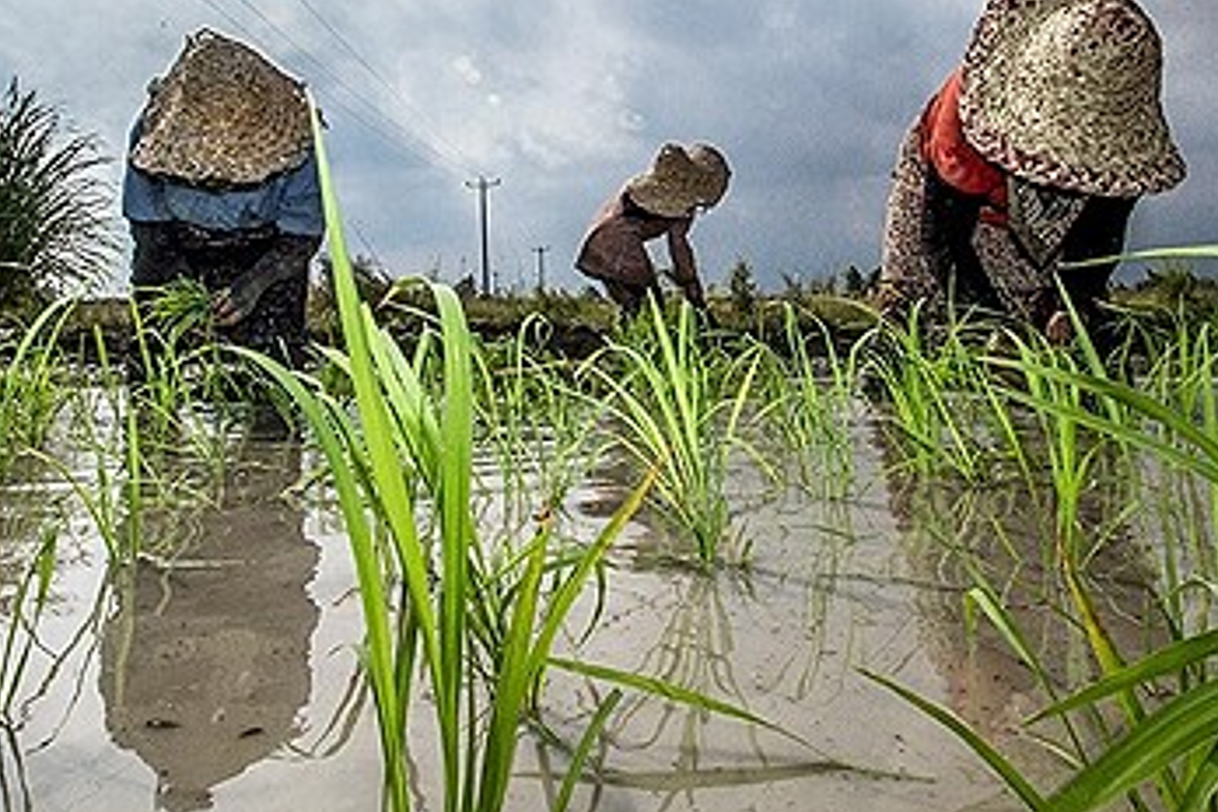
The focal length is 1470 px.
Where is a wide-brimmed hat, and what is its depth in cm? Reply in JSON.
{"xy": [1069, 89], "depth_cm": 217.1}
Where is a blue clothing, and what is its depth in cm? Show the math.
Location: (229, 204)
Opposite edges: (124, 194), (323, 208)
Size in pixels = √((323 − 124)² + (208 − 194)²) = 199 px
Physical size ≈ 46.0 cm
Distance from the camera = focal length × physical size / size in pixels = 1470 × 46.0 / 199 = 339.8 cm
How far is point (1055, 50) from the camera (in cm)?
220.6
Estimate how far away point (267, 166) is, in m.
3.300
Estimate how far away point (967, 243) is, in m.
2.673
